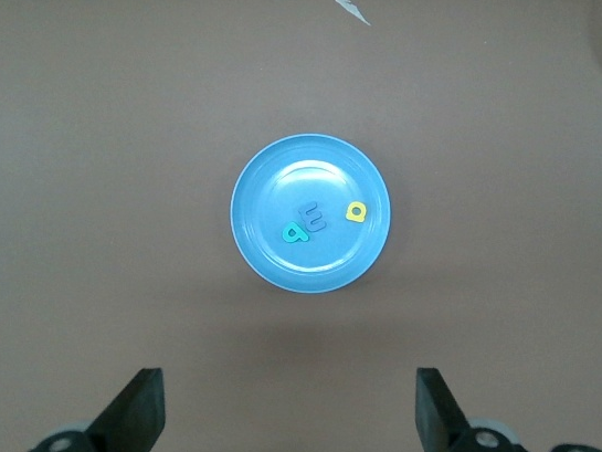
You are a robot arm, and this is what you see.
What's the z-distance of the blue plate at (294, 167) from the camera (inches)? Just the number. 21.4
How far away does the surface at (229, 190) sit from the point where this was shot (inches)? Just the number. 22.0
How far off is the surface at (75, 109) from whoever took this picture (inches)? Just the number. 22.0
